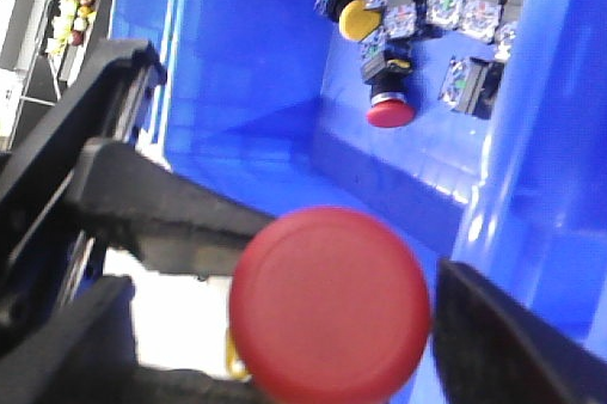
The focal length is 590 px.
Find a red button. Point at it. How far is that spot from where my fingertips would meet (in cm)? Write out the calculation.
Where the fingertips would meet: pixel (286, 312), depth: about 11.7 cm
Red button: pixel (329, 297), depth: about 9.9 cm
Ahead = object depth - fingertip depth = 9.9 - 11.7 = -1.8 cm
Right of the fingertips: about 0.7 cm
Down from the fingertips: about -0.7 cm
Straight-line distance = sqrt(ahead^2 + right^2 + down^2) = sqrt((-1.8)^2 + 0.7^2 + (-0.7)^2) = 2.1 cm
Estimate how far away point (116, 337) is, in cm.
10.5
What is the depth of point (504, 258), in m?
0.182
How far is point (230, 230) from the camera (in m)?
0.152
